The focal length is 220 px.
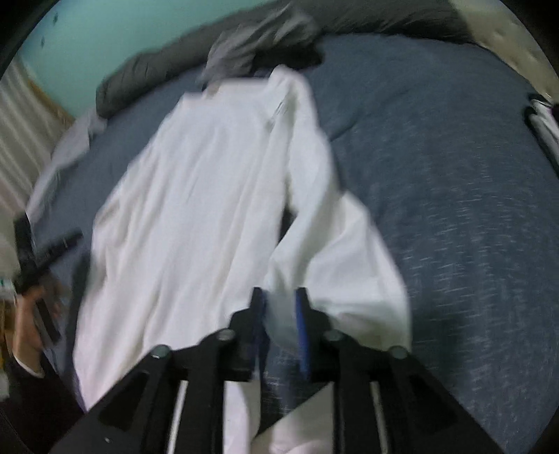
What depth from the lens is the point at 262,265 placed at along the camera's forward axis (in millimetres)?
176

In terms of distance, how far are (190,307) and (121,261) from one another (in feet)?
0.490

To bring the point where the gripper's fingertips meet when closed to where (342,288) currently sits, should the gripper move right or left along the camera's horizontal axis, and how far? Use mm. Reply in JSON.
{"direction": "right", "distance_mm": 47}

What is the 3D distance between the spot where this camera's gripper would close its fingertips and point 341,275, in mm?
55

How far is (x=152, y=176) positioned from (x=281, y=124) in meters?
0.221

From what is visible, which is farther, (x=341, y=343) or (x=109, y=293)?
(x=109, y=293)

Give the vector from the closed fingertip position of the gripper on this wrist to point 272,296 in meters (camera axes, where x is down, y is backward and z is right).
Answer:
(0.004, -0.021, -0.005)

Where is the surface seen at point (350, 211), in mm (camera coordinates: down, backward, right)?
(-25, -177, 63)

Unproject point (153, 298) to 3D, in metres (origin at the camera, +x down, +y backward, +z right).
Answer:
(0.063, -0.197, -0.134)

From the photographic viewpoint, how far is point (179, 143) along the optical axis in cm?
32.1

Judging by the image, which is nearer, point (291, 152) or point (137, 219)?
point (291, 152)

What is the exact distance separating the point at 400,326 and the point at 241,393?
0.128 m

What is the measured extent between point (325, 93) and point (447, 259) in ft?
0.970

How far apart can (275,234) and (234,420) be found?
0.535 feet

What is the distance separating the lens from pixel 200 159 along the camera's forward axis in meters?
0.270

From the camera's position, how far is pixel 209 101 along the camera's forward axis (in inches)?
14.14

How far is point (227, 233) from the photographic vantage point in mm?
201

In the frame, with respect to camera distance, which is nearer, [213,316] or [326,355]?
[326,355]

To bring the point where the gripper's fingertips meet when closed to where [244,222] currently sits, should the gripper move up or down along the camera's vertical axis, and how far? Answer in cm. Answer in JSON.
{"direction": "up", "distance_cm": 5.3}

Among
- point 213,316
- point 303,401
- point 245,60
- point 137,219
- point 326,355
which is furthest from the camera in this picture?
point 245,60

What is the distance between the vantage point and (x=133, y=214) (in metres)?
0.266

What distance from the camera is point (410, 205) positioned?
0.542ft

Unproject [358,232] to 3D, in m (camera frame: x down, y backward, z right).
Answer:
(-0.006, -0.165, 0.065)

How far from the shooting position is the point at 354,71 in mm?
303

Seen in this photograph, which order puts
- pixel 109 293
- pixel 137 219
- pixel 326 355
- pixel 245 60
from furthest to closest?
pixel 245 60, pixel 137 219, pixel 109 293, pixel 326 355

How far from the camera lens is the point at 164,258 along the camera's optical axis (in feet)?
0.702

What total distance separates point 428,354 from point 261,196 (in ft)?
0.657
